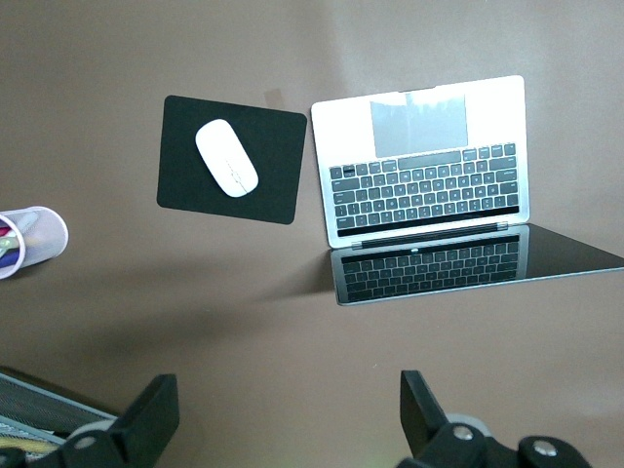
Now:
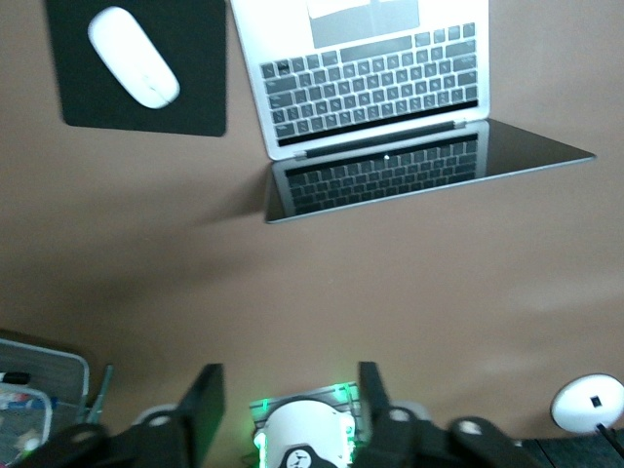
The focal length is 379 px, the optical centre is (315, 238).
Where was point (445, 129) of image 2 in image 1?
[488, 230]
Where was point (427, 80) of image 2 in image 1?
[473, 187]
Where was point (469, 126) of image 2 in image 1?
[511, 228]
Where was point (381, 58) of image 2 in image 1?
[433, 168]
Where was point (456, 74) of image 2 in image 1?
[499, 184]
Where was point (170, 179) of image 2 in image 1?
[238, 258]
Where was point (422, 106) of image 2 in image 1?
[468, 209]
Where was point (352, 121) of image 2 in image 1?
[405, 218]
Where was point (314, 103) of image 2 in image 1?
[373, 202]
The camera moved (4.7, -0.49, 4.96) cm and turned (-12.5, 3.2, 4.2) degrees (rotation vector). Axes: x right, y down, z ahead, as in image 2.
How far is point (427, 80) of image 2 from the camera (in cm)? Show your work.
Match in image 1: (473, 187)
Lens distortion: small
With the camera's turn undone = (473, 187) rotated by (12.5, -3.2, -4.2) degrees = (450, 90)
Parallax in x = 450 - 427 = 23 px
Pixels from centre = 450 - 315 = 135 px
Depth = (focal length * move right - pixels from centre * move ahead) / parallax = (379 * 4.7 - 135 * 4.96) / 23 = (1781.3 - 669.6) / 23 = 1111.7 / 23 = 48.3 cm
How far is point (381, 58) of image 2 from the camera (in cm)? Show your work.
Match in image 1: (433, 168)
Lens distortion: small
With the camera's turn undone = (433, 168) rotated by (12.5, -3.2, -4.2) degrees = (409, 71)
Parallax in x = 409 - 381 = 28 px
Pixels from centre = 409 - 315 = 94 px
Depth = (focal length * move right - pixels from centre * move ahead) / parallax = (379 * 4.7 - 94 * 4.96) / 28 = (1781.3 - 466.24) / 28 = 1315.06 / 28 = 47.0 cm
